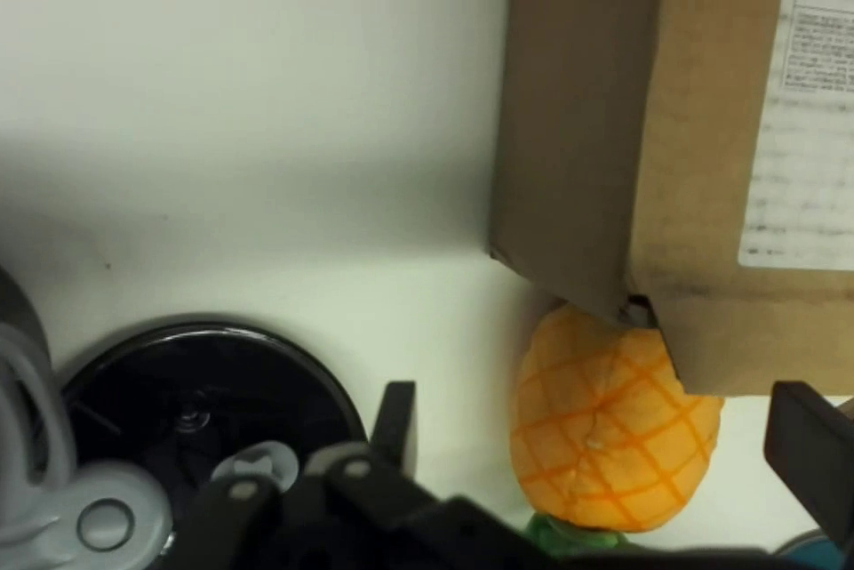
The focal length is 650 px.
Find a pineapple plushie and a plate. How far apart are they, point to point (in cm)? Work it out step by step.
Pineapple plushie: at (611, 435), depth ≈ 22.5 cm
Plate: at (265, 391), depth ≈ 24.2 cm
Gap in the image plane ≈ 12.5 cm
Depth gap = 24.2 - 22.5 = 1.7 cm
Total distance = sqrt(gap in the image plane^2 + depth gap^2) = sqrt(12.5^2 + 1.7^2) = 12.6 cm
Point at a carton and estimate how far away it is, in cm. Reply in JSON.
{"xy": [708, 214], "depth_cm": 16.7}
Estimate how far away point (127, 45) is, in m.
0.208
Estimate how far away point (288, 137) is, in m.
0.231
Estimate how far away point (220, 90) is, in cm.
22.0
